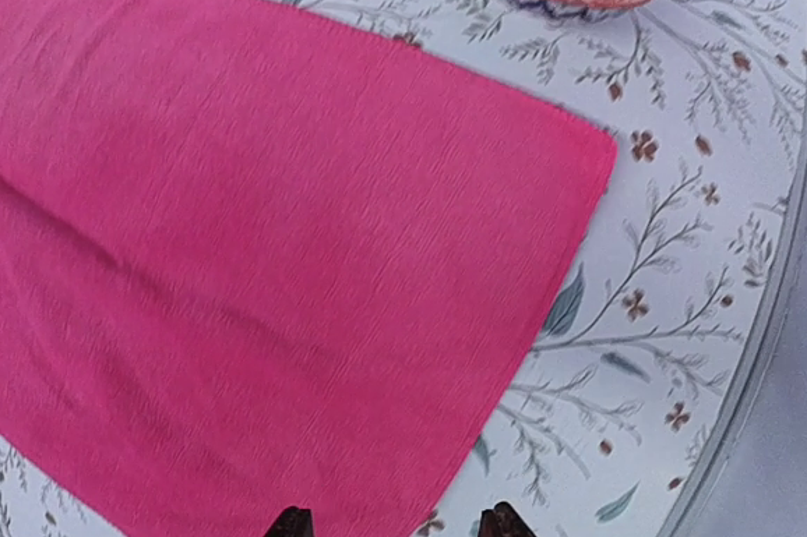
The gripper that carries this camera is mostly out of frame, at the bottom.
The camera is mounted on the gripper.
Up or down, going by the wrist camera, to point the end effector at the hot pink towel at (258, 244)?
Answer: Up.
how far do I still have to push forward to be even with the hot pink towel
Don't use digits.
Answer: Five inches.
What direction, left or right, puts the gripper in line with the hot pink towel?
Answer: Left.
